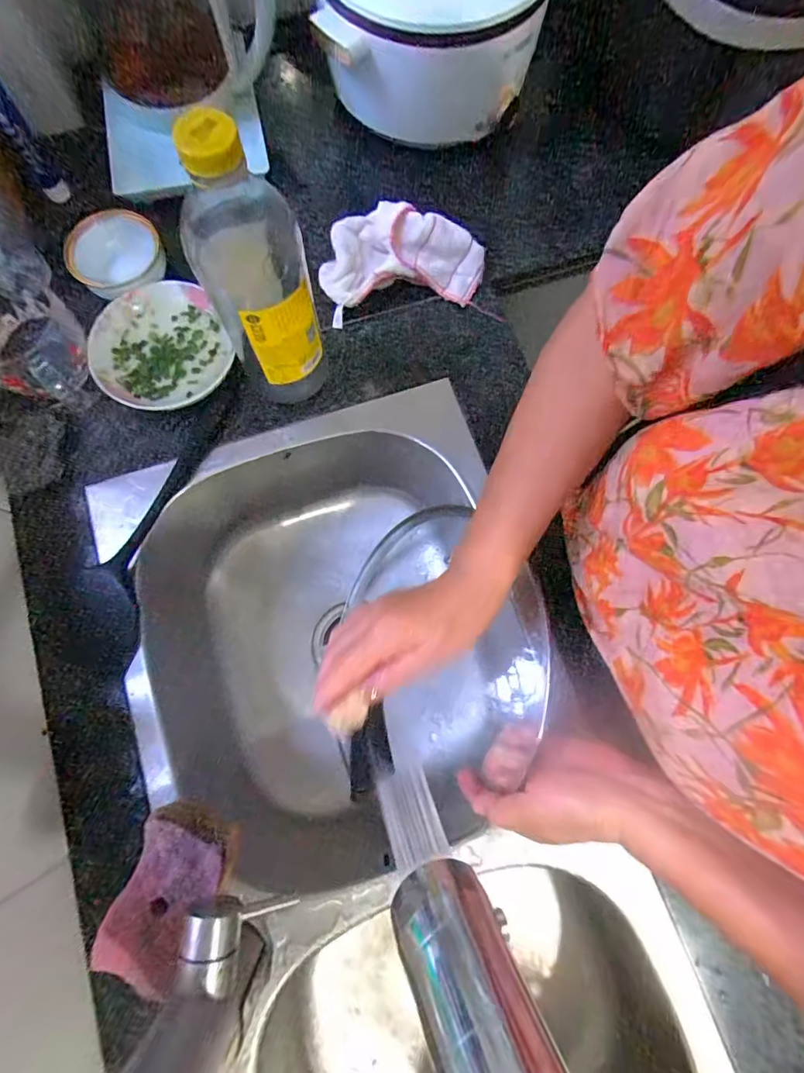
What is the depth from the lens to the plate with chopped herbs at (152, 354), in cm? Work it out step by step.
Opposite edges: (86, 351), (235, 352)
Actual size across the view: about 16.0 cm
Size in the image = sqrt((235 - 86)^2 + (352 - 351)^2) = 149 px
Focal length: about 470 px
Distance from the camera = focal length * actual size / size in the image = 470 * 16.0 / 149 = 50.5 cm
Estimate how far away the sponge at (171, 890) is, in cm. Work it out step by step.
Opposite edges: (204, 811), (124, 983)
Actual size across the view: about 15.3 cm
Size in the image = sqrt((204 - 124)^2 + (983 - 811)^2) = 190 px
Distance from the camera = focal length * actual size / size in the image = 470 * 15.3 / 190 = 37.8 cm
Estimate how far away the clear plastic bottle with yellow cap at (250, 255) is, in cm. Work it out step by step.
Opposite edges: (175, 120), (319, 389)
Actual size across the view: about 25.5 cm
Size in the image = sqrt((319 - 175)^2 + (389 - 120)^2) = 305 px
Distance from the camera = focal length * actual size / size in the image = 470 * 25.5 / 305 = 39.3 cm
